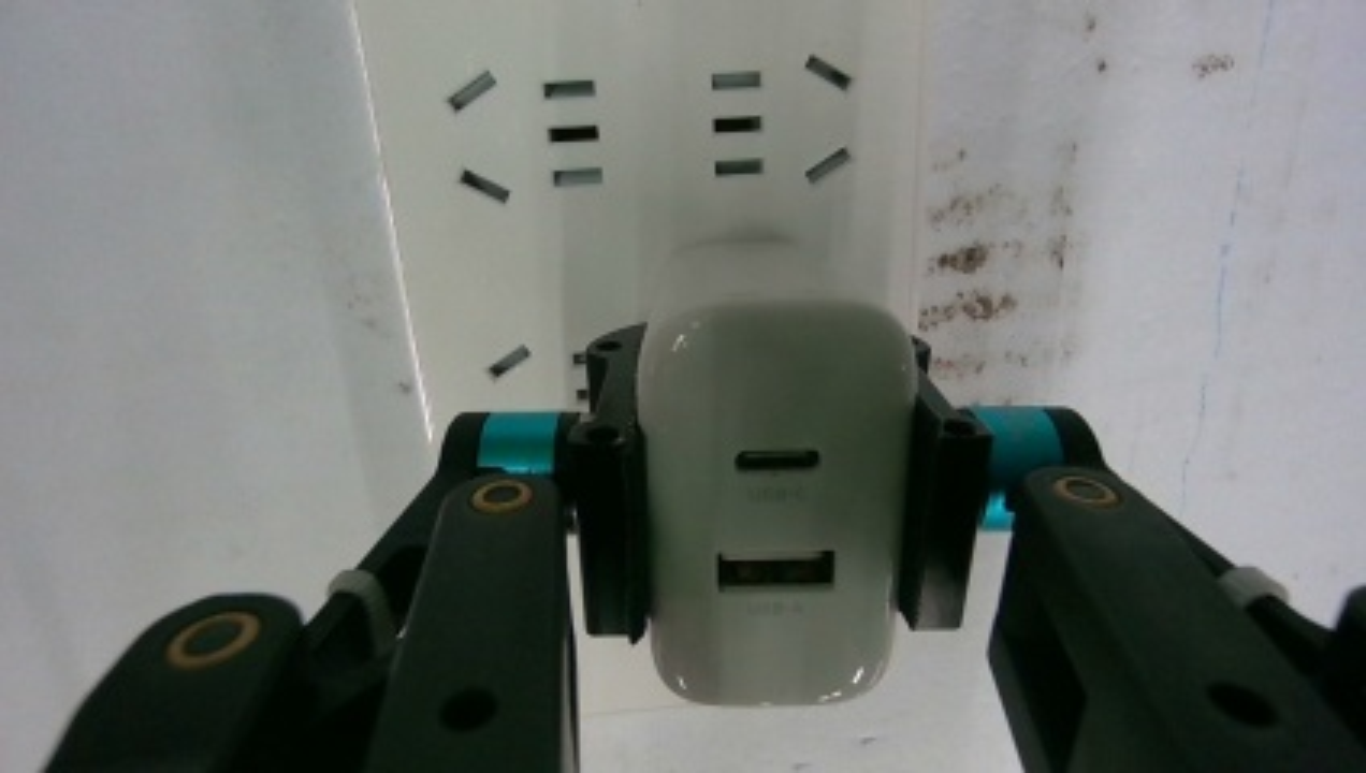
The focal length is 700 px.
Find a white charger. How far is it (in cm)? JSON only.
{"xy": [774, 378], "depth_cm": 7.9}
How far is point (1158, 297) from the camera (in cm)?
15.3
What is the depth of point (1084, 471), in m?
0.08
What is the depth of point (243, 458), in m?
0.15
